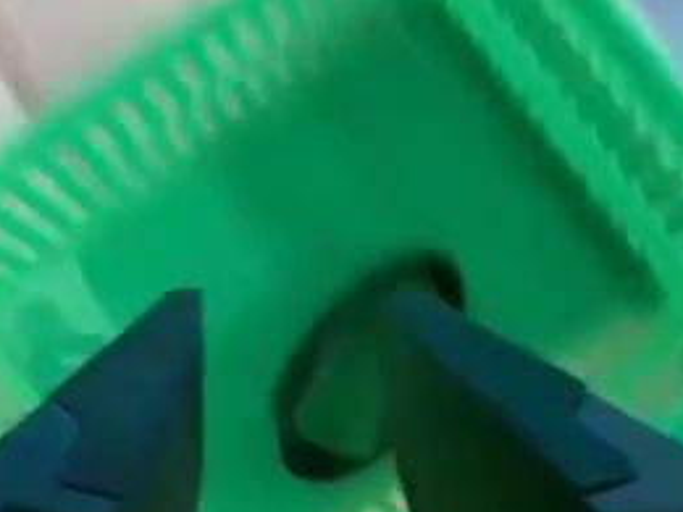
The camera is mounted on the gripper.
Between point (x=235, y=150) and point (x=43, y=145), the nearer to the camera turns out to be point (x=43, y=145).
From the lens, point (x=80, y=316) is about 19 centimeters away.
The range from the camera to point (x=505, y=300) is 21 centimeters.
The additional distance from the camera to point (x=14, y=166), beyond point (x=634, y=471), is 8 centimeters.
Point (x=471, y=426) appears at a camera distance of 8 centimeters.
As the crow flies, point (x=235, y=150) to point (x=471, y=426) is 13 centimeters.
